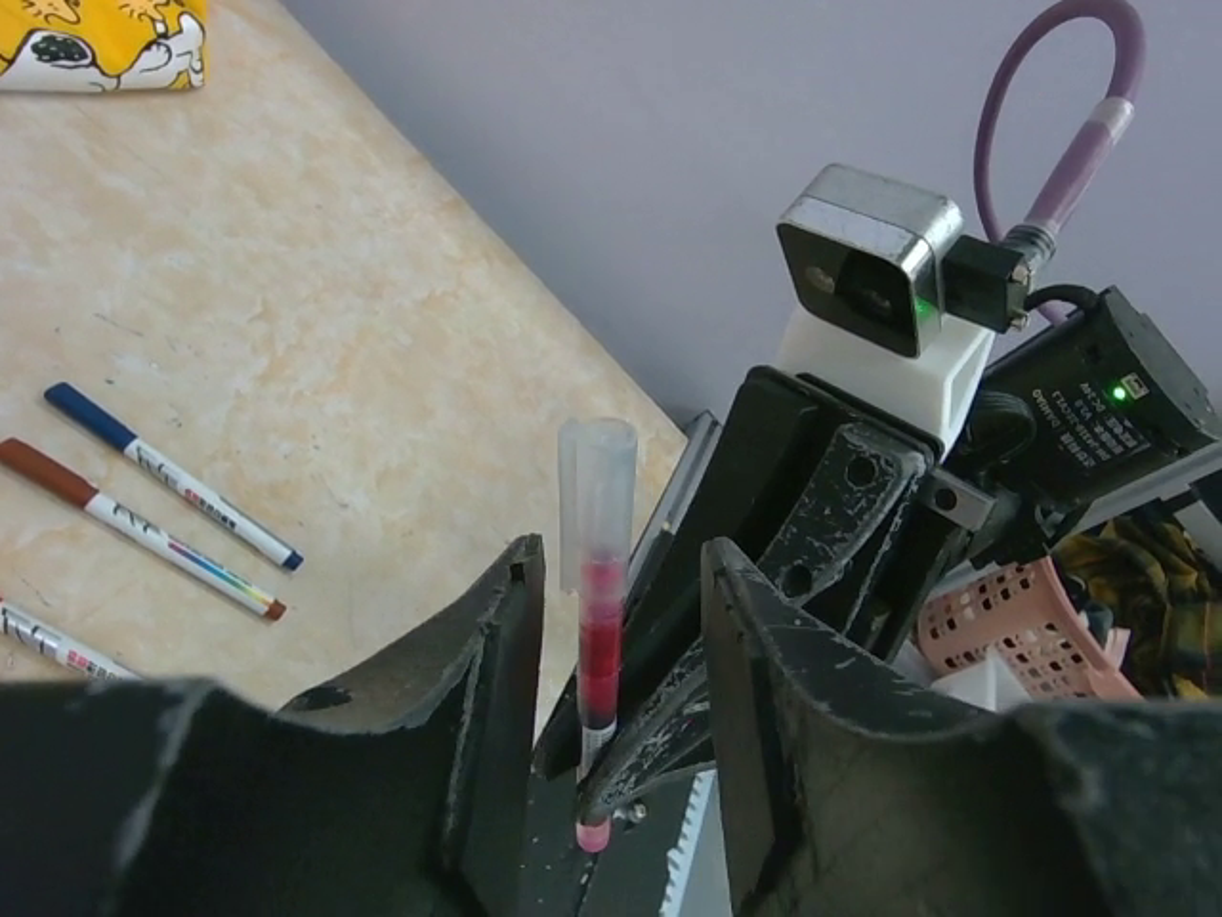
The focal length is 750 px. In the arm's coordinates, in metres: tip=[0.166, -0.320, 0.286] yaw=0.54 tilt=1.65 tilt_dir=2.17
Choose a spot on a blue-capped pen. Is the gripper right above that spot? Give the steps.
Blue-capped pen: pixel (86, 411)
Going straight down, the gripper lands at: (604, 572)
Error right in the image ≈ -0.132 m
Error up in the image ≈ 0.173 m
Image right, in the arm's axes = (cos(yaw), sin(yaw)) = (cos(0.54), sin(0.54)) = (0.858, 0.514)
Image up, in the arm's axes = (-sin(yaw), cos(yaw)) = (-0.514, 0.858)
Move = error right × image right + error up × image up = -0.132 × (0.858, 0.514) + 0.173 × (-0.514, 0.858) = (-0.202, 0.081) m
New position = tip + move = (0.166, -0.320) + (-0.202, 0.081) = (-0.036, -0.239) m
Distance to move = √((-0.202)² + 0.081²) = 0.218 m
Lined up (within 0.02 m)? 0.218 ≥ 0.02, so no
